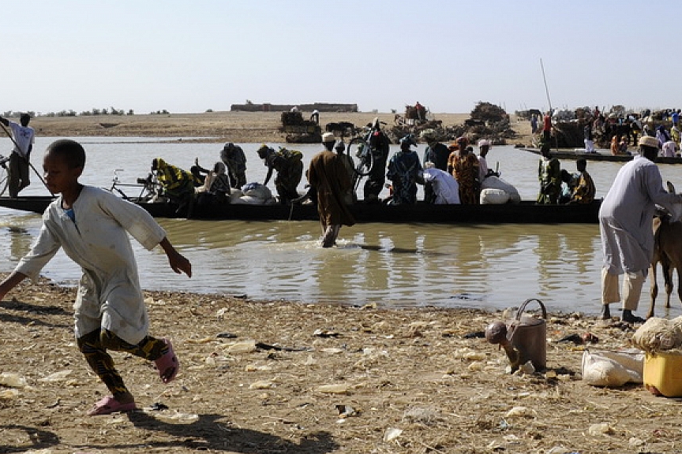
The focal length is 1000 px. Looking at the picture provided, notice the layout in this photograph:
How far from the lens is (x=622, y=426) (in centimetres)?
501

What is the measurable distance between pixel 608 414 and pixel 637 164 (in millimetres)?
2767

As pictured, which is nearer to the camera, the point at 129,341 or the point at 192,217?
the point at 129,341

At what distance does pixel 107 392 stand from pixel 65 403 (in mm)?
301

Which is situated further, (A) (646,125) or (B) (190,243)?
(A) (646,125)

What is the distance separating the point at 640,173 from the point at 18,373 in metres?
4.55

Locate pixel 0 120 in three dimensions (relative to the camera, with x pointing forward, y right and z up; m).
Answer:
(14.38, -4.89, 1.54)

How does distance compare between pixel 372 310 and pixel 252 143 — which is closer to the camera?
pixel 372 310

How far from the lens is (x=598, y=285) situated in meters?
11.2

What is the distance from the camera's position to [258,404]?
5.54 metres

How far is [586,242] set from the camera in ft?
48.7

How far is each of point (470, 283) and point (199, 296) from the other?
3188 mm

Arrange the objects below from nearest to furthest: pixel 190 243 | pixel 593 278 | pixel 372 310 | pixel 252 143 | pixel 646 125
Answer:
pixel 372 310 < pixel 593 278 < pixel 190 243 < pixel 646 125 < pixel 252 143

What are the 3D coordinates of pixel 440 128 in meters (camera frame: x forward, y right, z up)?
(54.38, 5.43, 5.39)

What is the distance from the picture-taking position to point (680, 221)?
26.0ft

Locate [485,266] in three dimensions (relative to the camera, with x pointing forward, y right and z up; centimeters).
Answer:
(1279, 183, -50)

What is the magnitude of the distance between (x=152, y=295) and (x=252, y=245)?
497 cm

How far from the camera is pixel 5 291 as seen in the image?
191 inches

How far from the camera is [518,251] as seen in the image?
14.0m

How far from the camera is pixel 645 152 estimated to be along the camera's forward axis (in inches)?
297

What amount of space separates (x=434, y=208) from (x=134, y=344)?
11.8 m

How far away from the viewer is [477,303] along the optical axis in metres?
10.3

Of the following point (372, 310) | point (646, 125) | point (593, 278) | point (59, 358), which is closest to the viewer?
point (59, 358)
